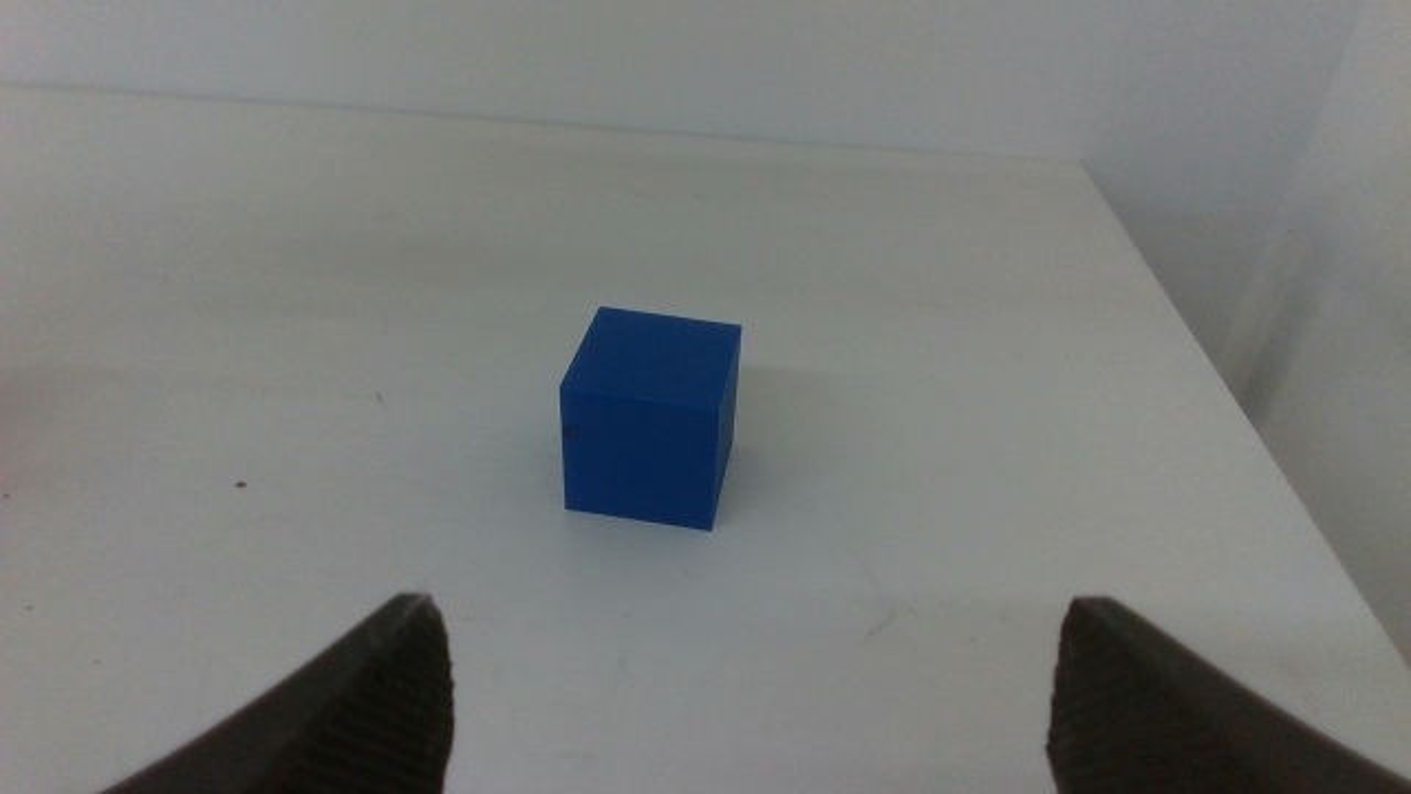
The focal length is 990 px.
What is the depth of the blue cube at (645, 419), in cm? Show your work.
Actual size ≈ 6.8 cm
Opposite edges: (632, 520), (660, 317)
Apparent size = √((660 - 632)² + (520 - 317)²) = 205 px
Distance from the camera = focal length × actual size / apparent size = 990 × 6.8 / 205 = 32.8 cm
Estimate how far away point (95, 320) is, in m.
0.41
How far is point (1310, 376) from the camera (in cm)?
58.2
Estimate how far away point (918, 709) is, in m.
0.27
